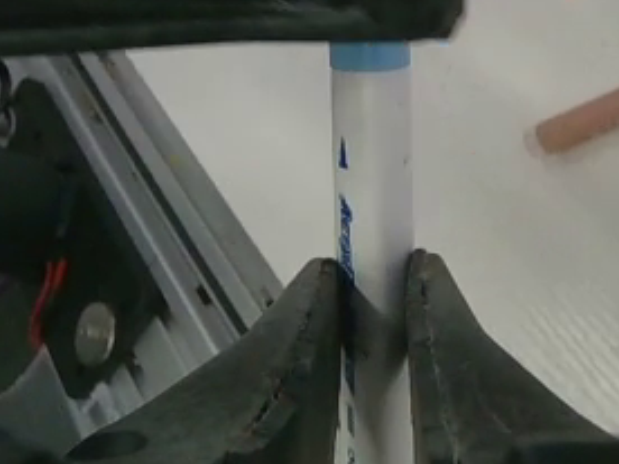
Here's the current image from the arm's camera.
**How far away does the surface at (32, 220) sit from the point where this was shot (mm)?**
451

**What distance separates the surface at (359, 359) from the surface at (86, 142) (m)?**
0.357

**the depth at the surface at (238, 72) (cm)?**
41.3

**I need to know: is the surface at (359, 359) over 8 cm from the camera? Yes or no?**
Yes.

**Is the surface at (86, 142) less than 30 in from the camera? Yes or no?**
Yes.

